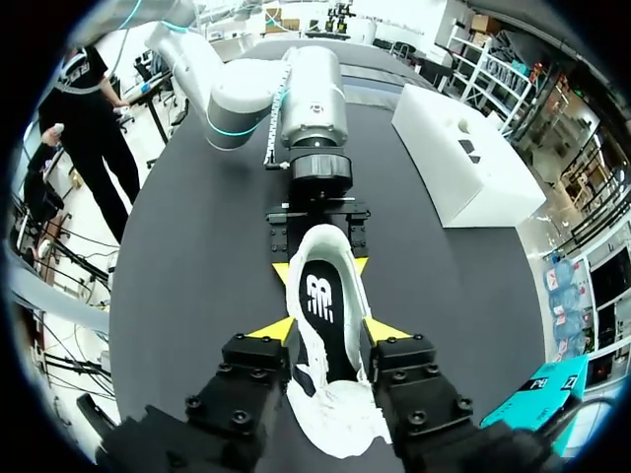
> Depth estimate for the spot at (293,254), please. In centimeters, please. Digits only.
26.2
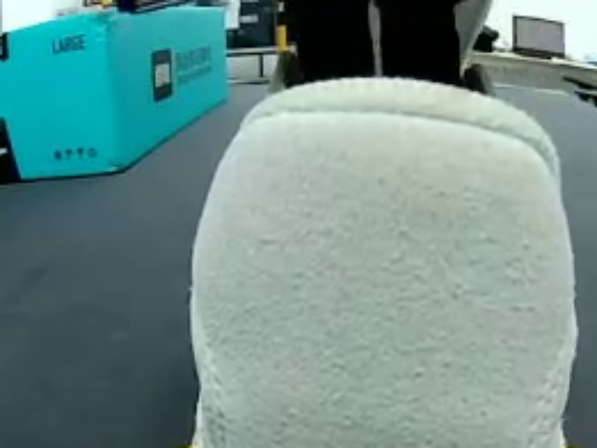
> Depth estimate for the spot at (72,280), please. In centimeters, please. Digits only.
26.1
